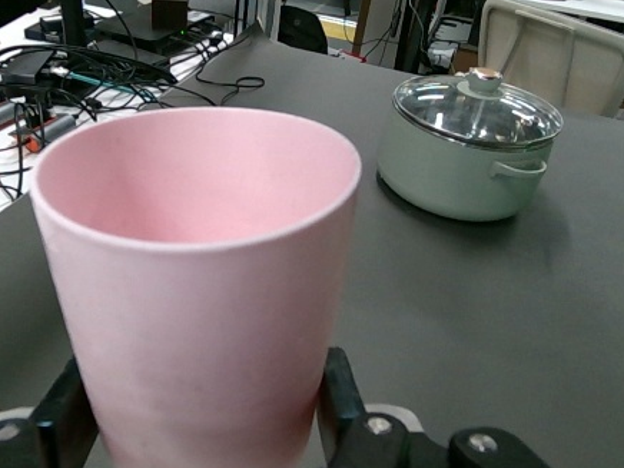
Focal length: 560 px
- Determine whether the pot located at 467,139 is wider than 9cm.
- yes
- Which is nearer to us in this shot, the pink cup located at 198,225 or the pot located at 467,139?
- the pink cup
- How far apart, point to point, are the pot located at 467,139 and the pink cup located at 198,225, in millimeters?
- 649mm
